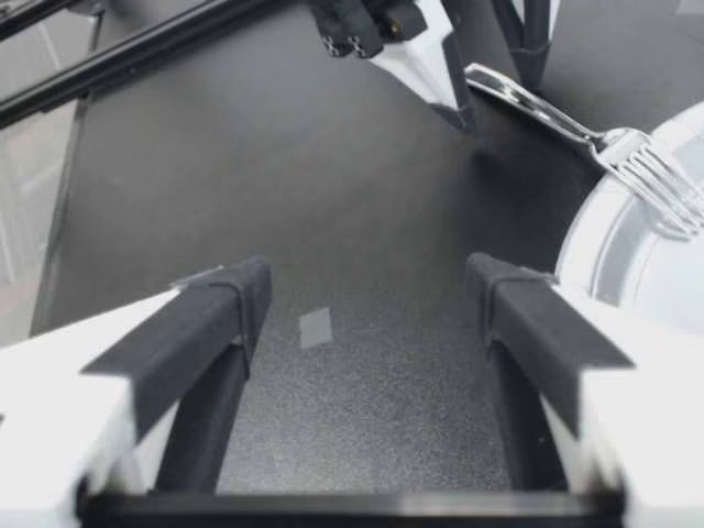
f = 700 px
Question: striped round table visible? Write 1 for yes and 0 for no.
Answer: 0

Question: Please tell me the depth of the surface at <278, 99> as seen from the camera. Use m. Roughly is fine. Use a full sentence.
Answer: The depth of the surface at <278, 99> is 0.51 m.

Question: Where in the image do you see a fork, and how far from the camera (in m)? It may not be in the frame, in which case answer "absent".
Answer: <572, 127>, 0.38 m

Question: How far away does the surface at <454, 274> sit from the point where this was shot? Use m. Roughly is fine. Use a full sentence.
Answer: The distance between the camera and the surface at <454, 274> comes out to 0.36 m.

